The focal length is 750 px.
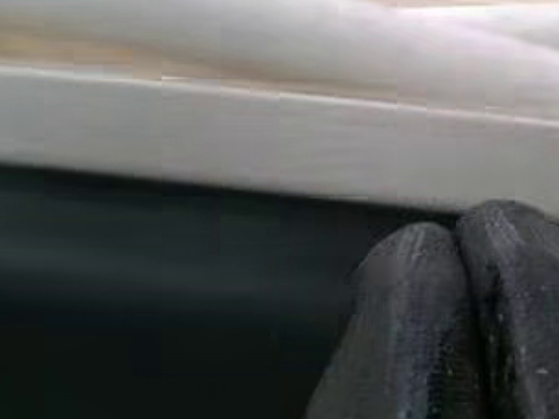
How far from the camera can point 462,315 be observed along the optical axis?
0.073 meters

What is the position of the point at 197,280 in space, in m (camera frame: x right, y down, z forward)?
(-0.018, 0.016, 0.175)

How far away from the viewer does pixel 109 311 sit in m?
0.177

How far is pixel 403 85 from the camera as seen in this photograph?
19.0 centimetres

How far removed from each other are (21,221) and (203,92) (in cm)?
5.3

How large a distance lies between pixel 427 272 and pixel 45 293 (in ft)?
0.401

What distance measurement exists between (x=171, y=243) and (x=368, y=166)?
50 millimetres

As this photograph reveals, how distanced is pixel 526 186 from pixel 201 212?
3.13 inches

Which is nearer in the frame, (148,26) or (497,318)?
(497,318)

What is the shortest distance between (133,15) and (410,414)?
164 millimetres

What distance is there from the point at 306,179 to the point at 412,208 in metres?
0.027

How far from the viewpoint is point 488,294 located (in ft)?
0.244

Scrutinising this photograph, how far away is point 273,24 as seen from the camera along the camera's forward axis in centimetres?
19.5

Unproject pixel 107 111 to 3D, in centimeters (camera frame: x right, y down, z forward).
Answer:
(-4.1, -2.4, 18.9)

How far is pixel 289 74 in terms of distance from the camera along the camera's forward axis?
19.8 centimetres

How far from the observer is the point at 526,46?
7.44 inches

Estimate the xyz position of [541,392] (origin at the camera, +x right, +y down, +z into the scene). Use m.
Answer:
(0.022, 0.015, 0.061)

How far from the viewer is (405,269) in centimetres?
7.8

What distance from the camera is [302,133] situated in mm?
179

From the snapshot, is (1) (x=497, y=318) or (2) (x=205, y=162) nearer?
(1) (x=497, y=318)

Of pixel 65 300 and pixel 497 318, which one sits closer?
pixel 497 318
